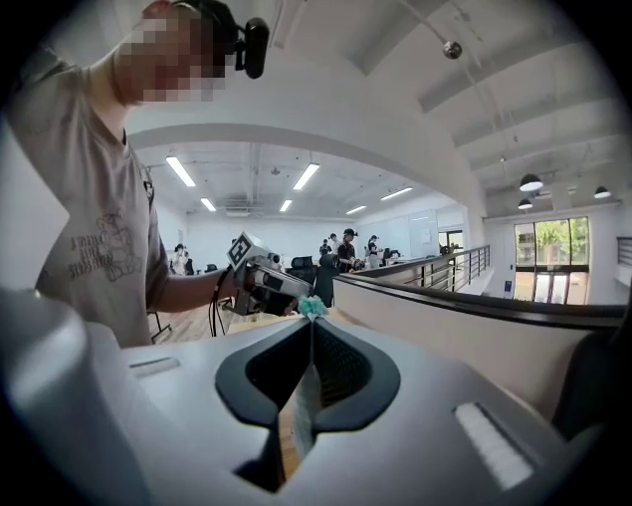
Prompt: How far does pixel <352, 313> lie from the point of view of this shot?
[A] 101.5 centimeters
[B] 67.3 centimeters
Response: [A]

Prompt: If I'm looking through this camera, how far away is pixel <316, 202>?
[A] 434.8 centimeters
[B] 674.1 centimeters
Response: [B]

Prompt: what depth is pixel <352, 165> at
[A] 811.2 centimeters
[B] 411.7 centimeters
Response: [B]

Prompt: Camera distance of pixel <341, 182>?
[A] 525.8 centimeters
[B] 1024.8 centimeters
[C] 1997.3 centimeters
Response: [A]

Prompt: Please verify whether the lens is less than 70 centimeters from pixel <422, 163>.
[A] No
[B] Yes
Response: [A]

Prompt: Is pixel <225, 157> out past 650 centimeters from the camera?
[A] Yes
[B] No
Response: [B]

